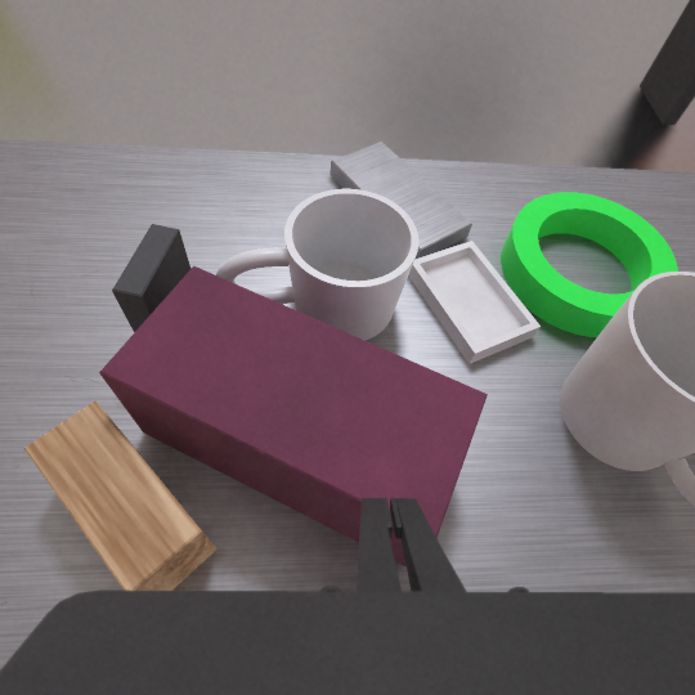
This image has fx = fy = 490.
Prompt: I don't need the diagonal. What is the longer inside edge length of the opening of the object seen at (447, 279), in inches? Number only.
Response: 2.7

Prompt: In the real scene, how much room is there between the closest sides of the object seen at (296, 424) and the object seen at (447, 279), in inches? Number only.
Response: 2.2

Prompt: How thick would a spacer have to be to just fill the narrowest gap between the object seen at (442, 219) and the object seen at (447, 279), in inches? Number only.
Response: 0.2

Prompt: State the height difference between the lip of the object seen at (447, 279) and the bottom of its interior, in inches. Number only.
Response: 0.3

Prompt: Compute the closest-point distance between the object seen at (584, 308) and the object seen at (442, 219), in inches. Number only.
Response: 1.0

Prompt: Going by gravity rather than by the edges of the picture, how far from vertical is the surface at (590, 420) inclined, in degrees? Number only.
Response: 4

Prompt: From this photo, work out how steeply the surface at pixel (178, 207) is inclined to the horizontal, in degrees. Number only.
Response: 0

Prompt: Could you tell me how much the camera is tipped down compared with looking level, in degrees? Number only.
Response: 58

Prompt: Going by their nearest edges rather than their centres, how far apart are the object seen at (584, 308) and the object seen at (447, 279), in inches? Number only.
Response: 0.4

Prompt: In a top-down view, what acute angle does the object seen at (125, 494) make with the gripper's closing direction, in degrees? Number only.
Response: 45

